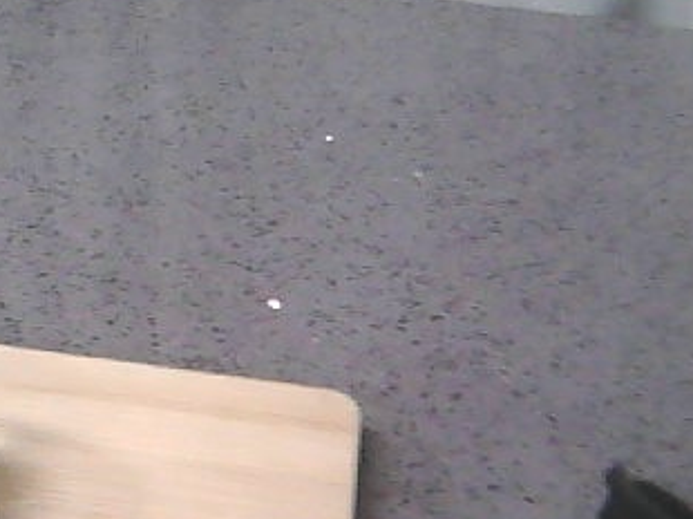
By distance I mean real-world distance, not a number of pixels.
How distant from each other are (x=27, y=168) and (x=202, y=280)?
9.8cm

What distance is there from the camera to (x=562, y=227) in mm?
427

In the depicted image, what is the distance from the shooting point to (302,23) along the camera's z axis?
545 millimetres

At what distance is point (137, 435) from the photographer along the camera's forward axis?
0.297 metres

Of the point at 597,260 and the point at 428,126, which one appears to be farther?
the point at 428,126

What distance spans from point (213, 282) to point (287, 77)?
0.153m

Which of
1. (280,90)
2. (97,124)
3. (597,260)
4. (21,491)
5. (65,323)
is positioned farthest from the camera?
(280,90)

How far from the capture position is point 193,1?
1.816ft

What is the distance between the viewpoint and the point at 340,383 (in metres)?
0.348

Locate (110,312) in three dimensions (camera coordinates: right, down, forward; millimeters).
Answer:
(-80, 18, 364)

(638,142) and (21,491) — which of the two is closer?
(21,491)

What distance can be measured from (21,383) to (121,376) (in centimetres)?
2.9

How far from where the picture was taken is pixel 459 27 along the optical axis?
55.4 cm

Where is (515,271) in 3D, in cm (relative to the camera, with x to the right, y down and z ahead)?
(6.1, 0.4, 40.3)

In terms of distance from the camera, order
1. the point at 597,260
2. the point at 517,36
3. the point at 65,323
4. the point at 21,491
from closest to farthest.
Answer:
the point at 21,491 → the point at 65,323 → the point at 597,260 → the point at 517,36

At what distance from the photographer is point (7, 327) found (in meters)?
0.353

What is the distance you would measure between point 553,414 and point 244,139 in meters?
0.181

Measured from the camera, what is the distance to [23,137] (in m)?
0.443

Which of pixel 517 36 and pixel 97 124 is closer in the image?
pixel 97 124

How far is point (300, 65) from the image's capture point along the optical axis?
1.675 ft

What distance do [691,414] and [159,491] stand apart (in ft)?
0.561

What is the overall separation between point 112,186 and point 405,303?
4.96 inches

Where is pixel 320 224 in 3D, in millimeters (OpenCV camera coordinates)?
(-10, -13, 414)
